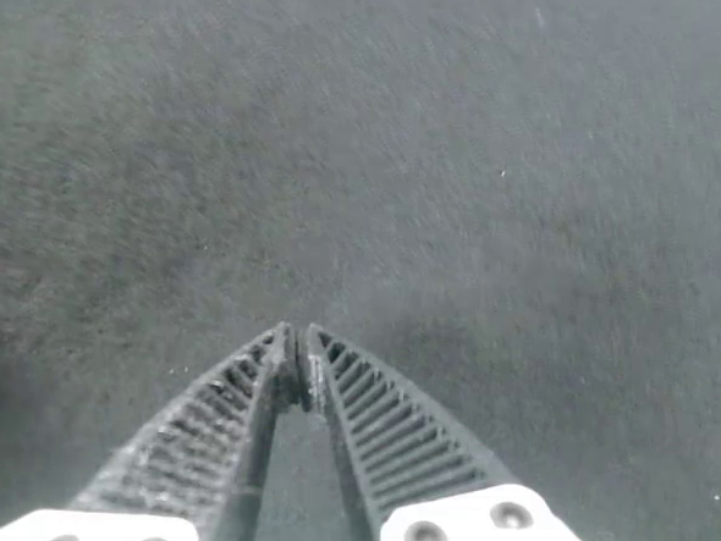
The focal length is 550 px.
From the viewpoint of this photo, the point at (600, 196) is 22.4 centimetres away.
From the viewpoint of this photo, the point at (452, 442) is 9.3 centimetres away.
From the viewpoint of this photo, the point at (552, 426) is 18.5 centimetres away.
